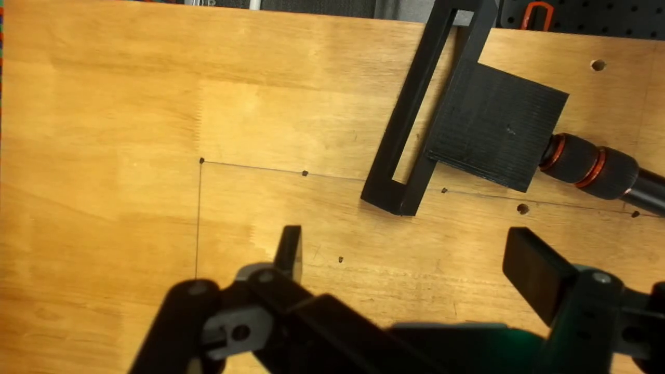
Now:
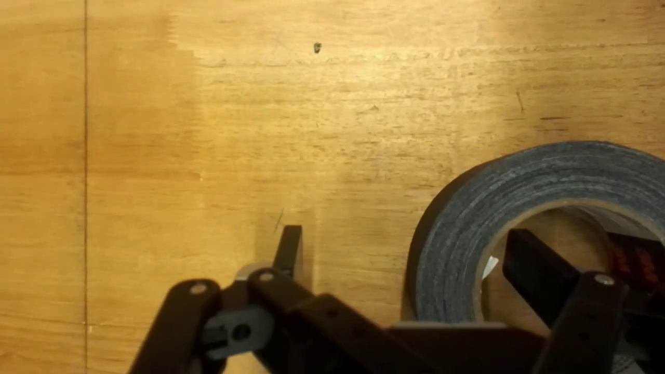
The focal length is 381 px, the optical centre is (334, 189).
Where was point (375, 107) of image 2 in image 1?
[372, 299]
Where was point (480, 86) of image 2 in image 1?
[433, 297]
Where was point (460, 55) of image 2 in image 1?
[424, 277]
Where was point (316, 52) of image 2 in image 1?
[339, 261]
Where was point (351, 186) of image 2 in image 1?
hidden
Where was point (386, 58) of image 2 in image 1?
[381, 272]
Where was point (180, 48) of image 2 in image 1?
[257, 246]
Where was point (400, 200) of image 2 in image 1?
hidden
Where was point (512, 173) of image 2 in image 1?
out of view
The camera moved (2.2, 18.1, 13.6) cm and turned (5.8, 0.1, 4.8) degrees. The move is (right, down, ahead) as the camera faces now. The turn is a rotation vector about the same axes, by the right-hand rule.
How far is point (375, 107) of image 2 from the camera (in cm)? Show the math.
Same point in image 1: (372, 299)
Lens distortion: small
Without the rotation = (372, 299) rotated by (-5.8, -0.1, -4.8) degrees = (384, 338)
Shift in y = 338 - 107 = 231 px
Pixels from centre = 338 - 189 = 149 px
Depth = (focal length * move down - pixels from centre * move ahead) / shift = (381 * 18.1 - 149 * 13.6) / 231 = (6896.1 - 2026.4) / 231 = 4869.7 / 231 = 21.1 cm
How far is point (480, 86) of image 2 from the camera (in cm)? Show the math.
Same point in image 1: (433, 297)
Lens distortion: small
Without the rotation = (433, 297) rotated by (-5.8, -0.1, -4.8) degrees = (446, 331)
Shift in y = 331 - 86 = 245 px
Pixels from centre = 331 - 189 = 142 px
Depth = (focal length * move down - pixels from centre * move ahead) / shift = (381 * 18.1 - 142 * 13.6) / 245 = (6896.1 - 1931.2) / 245 = 4964.9 / 245 = 20.3 cm
